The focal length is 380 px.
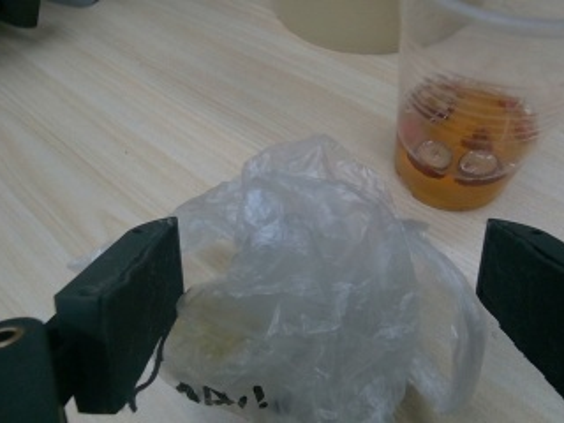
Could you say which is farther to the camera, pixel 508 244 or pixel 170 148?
pixel 170 148

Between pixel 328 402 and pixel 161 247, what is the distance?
0.06 m

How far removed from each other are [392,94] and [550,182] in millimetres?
84

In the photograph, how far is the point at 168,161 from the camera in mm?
195

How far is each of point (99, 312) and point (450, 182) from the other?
127mm

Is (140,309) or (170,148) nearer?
(140,309)

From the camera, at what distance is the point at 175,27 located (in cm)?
25.2

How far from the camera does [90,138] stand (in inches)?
8.33

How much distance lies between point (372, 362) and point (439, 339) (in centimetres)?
4.4

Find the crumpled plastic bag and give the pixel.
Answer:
(319, 291)

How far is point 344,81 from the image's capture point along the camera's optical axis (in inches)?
8.10

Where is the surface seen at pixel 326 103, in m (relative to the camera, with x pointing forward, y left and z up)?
(0.200, -0.024, 0.057)

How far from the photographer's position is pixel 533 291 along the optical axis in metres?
0.08

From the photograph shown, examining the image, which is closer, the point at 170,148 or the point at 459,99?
the point at 459,99

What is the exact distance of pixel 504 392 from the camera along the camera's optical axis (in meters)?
0.12

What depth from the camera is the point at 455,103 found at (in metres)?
0.11

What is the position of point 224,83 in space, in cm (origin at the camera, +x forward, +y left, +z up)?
(21.8, 3.2, 7.3)

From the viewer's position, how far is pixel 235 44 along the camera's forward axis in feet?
0.77
